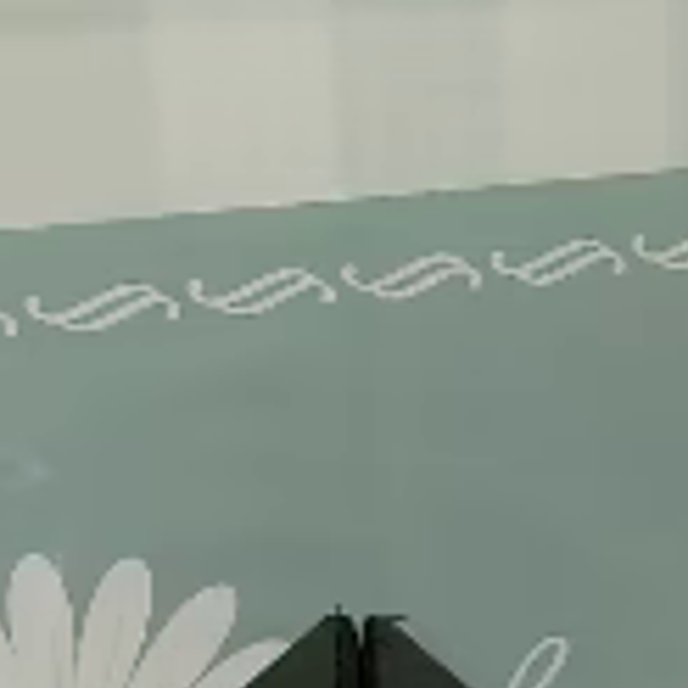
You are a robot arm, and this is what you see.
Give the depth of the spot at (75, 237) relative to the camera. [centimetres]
about 29.4 cm
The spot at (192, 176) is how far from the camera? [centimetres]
about 29.7 cm
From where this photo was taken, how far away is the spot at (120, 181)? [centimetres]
about 29.4 cm
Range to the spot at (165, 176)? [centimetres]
about 29.6 cm
